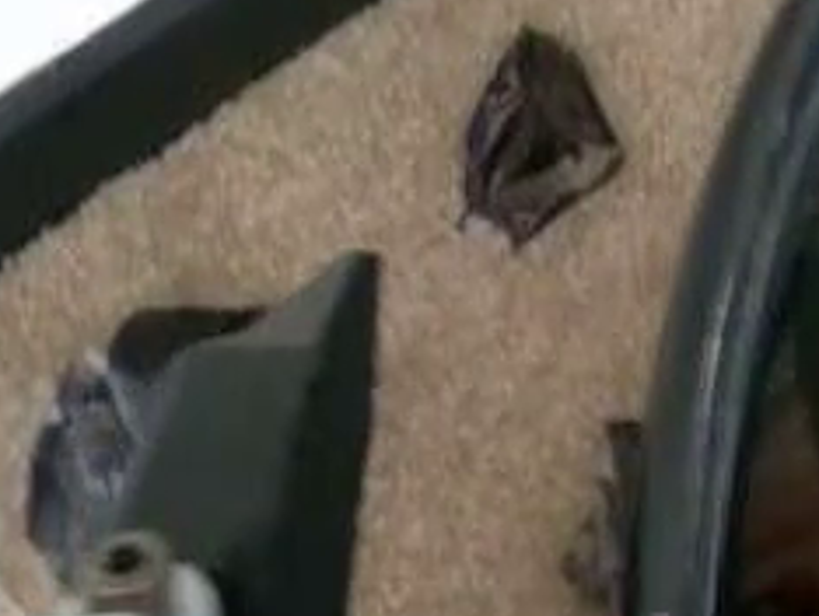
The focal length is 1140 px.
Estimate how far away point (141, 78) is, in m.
0.35
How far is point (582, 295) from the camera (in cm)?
38.2
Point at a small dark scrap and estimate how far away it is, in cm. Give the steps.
Pixel: (544, 148)
Opposite edges: (473, 112), (607, 179)
Apparent span = sqrt((607 - 473)^2 + (179 - 112)^2) = 150 px
True span: about 5.0 cm
Distance from the camera = focal length * true span / apparent span = 1140 * 5.0 / 150 = 38.0 cm
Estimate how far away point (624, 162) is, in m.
0.40
